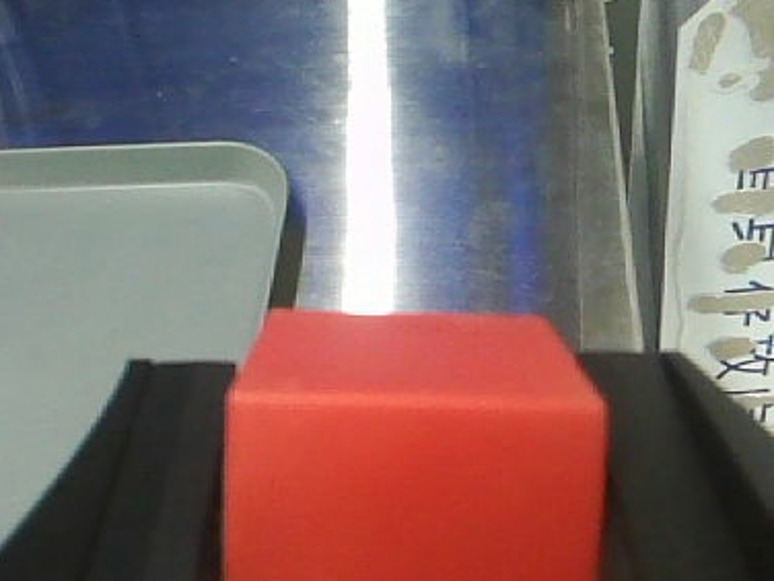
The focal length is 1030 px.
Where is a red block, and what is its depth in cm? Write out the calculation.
Pixel: (406, 501)
Edges: (225, 494), (606, 494)
Apparent size = 606 - 225 = 381 px
True size: about 3.2 cm
Depth = focal length * true size / apparent size = 1030 * 3.2 / 381 = 8.7 cm
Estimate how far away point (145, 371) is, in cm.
10.7
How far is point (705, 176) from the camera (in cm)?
87.1
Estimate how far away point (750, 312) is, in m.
0.991
